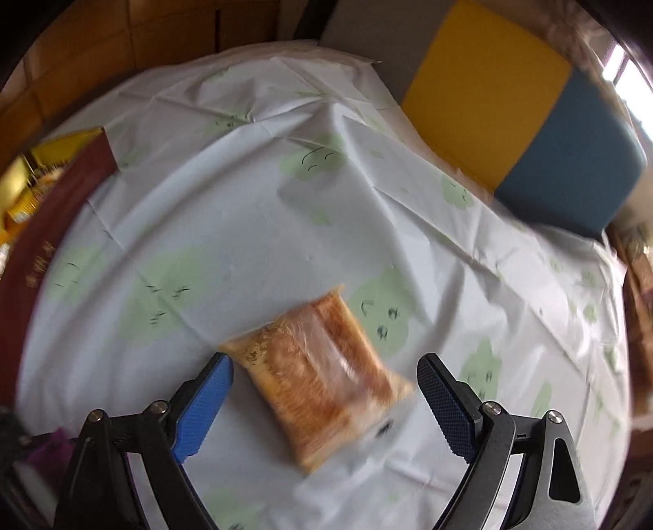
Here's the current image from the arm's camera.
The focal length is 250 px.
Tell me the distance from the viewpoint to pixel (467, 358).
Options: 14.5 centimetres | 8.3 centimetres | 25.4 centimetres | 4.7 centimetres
14.5 centimetres
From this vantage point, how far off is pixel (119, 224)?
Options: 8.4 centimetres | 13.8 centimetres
13.8 centimetres
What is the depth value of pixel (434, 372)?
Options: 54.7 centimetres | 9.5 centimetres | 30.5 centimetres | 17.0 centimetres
9.5 centimetres
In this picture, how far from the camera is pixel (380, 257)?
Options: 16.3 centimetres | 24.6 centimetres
16.3 centimetres
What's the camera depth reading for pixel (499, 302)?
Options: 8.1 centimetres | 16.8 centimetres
16.8 centimetres
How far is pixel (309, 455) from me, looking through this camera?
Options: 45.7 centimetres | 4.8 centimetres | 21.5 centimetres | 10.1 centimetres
10.1 centimetres
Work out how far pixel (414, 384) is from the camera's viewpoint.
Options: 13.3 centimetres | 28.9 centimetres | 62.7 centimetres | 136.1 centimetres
13.3 centimetres
